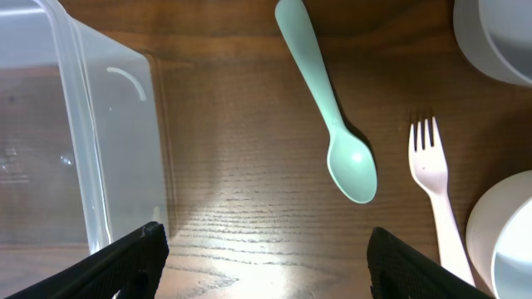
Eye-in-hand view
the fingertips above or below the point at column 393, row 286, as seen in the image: above
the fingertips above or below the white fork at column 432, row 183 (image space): below
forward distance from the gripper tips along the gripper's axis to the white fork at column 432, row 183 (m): 0.102
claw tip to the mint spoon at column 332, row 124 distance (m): 0.126
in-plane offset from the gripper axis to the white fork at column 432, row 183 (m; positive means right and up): 0.127, -0.036
